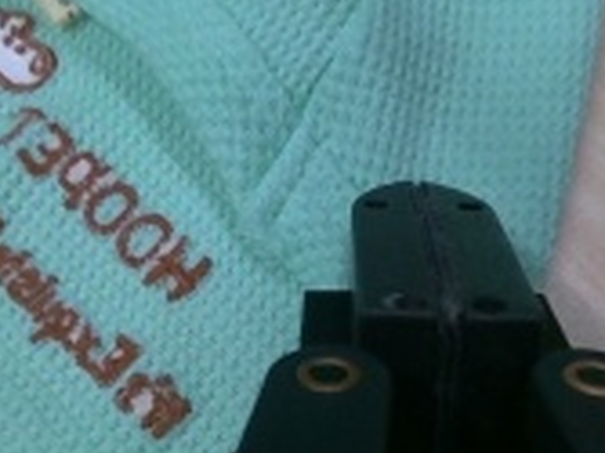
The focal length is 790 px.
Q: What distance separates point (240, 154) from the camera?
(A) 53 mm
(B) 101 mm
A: B
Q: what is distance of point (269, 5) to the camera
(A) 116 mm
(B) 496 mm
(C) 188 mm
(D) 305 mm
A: A
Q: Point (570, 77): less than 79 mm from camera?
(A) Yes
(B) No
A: B
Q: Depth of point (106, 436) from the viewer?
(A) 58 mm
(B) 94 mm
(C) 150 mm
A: B
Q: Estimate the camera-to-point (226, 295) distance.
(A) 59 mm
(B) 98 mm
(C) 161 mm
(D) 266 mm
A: B
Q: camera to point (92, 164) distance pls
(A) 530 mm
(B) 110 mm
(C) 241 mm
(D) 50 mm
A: B
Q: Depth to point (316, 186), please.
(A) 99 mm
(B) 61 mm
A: A
